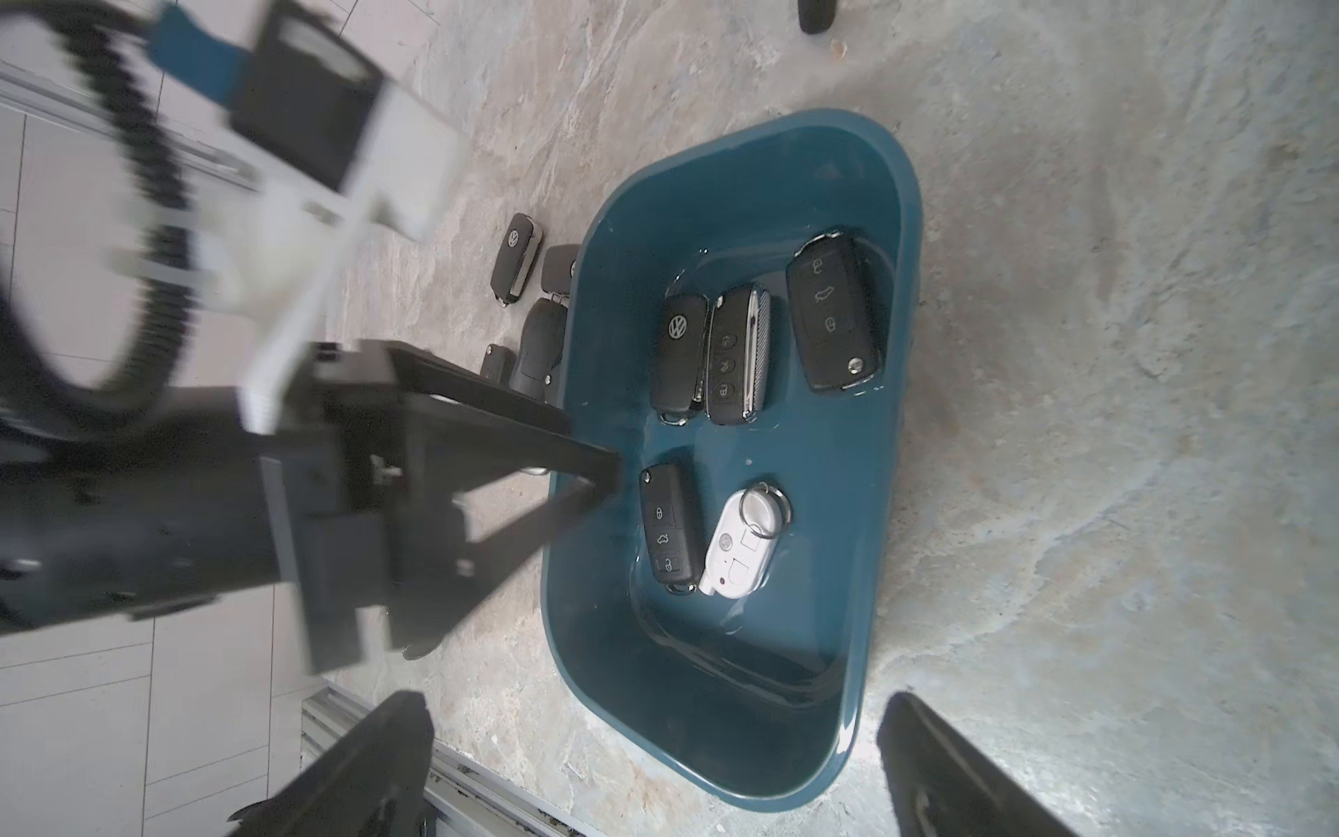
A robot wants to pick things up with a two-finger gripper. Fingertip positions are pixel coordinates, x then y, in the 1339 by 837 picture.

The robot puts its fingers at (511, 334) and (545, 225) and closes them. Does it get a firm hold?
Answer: No

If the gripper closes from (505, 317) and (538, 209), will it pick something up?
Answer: Yes

